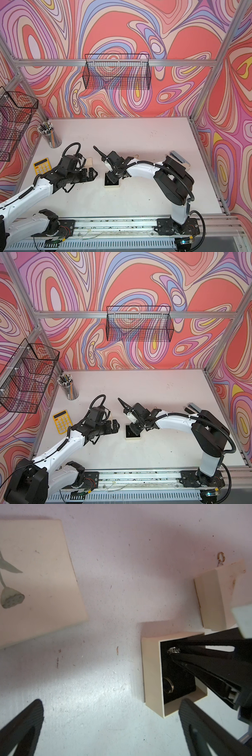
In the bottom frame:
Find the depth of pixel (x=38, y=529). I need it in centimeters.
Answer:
~10.6 cm
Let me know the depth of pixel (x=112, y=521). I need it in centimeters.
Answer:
~16.4 cm
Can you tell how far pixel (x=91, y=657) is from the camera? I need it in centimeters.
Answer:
~15.3 cm
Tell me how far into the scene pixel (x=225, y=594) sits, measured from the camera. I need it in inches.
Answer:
~8.8 in
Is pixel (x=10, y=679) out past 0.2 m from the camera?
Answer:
No
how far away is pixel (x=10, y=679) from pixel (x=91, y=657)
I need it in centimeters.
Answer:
~7.5 cm
